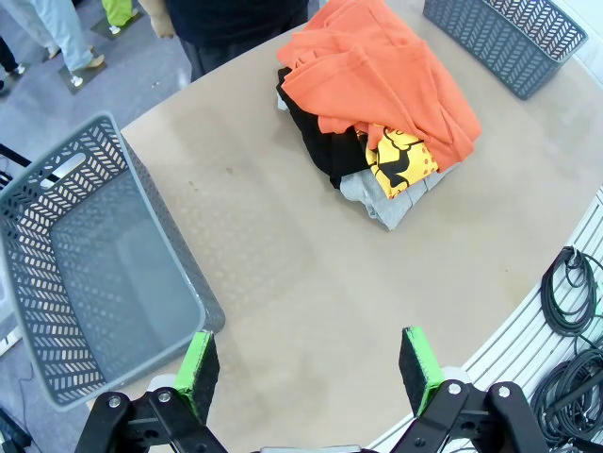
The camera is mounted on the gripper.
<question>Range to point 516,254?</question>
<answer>The camera is 427mm from point 516,254.</answer>
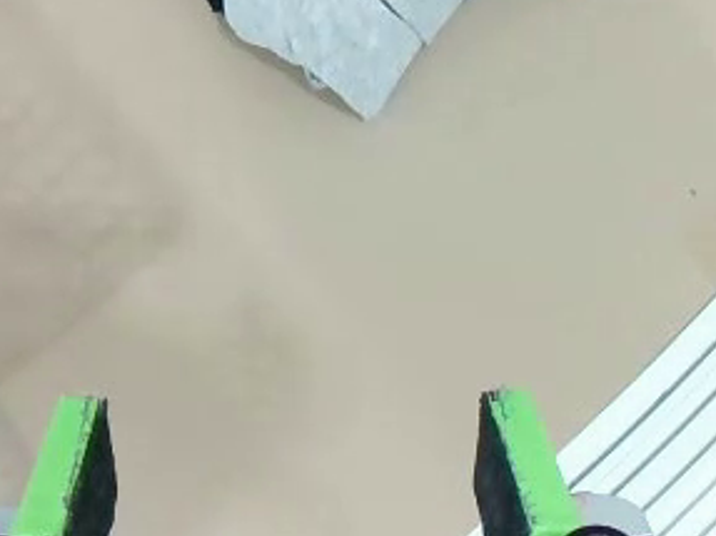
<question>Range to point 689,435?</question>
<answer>The camera is 647mm from point 689,435.</answer>
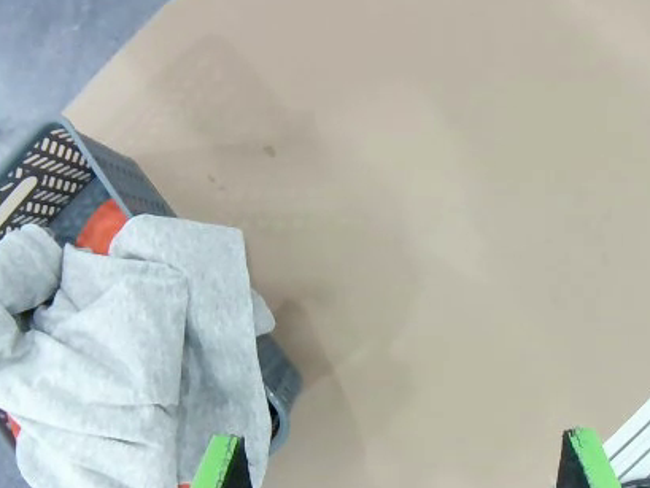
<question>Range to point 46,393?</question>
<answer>The camera is 334mm from point 46,393.</answer>
